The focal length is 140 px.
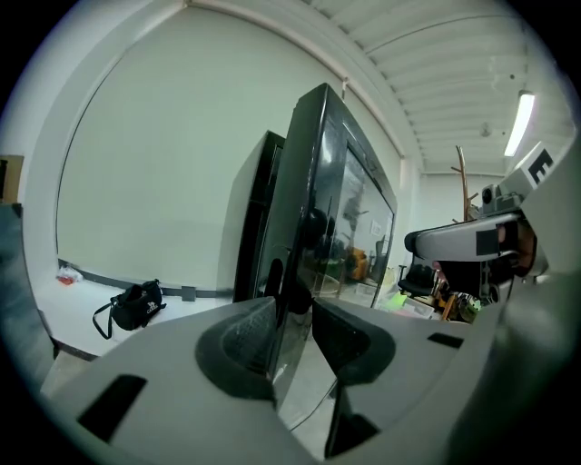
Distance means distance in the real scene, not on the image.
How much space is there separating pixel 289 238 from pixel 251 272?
0.355 feet

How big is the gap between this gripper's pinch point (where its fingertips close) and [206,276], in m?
0.742

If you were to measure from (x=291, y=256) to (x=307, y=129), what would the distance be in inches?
4.25

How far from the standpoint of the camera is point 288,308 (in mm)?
100

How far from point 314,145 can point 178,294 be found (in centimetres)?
93.3

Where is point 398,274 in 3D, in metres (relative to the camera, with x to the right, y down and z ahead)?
(1.675, 0.705, 1.793)

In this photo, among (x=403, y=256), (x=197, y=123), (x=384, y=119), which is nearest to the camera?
(x=197, y=123)

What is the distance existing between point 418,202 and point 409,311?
1.805 m

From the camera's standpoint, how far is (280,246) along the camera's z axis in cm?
10.7

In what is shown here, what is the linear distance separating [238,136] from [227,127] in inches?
3.02

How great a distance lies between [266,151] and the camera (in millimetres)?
173

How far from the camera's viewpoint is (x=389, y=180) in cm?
167.5

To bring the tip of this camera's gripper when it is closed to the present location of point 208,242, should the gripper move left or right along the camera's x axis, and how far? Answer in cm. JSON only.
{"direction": "left", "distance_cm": 43.6}

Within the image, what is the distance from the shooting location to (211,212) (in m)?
0.621

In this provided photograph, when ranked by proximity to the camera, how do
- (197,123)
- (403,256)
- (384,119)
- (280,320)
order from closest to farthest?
1. (280,320)
2. (197,123)
3. (384,119)
4. (403,256)

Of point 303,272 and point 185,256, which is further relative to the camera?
point 185,256

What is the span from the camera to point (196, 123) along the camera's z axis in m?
0.493

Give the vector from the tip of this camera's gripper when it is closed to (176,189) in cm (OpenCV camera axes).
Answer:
(-54.7, -24.3, 40.4)

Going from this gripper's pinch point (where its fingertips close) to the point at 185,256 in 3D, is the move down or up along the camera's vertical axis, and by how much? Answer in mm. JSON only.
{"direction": "down", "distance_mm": 79}

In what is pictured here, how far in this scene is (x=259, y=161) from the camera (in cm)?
17.2

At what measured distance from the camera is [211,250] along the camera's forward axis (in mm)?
645

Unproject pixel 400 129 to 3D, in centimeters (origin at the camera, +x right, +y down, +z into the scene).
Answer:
(165.1, -154.0, 148.3)

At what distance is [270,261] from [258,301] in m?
0.034

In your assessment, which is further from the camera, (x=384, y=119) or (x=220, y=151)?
(x=384, y=119)

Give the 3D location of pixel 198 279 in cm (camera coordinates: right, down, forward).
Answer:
(-50.2, 26.3, 62.7)

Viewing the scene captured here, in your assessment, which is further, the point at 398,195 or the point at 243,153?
the point at 398,195

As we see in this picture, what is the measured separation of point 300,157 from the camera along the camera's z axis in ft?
0.343
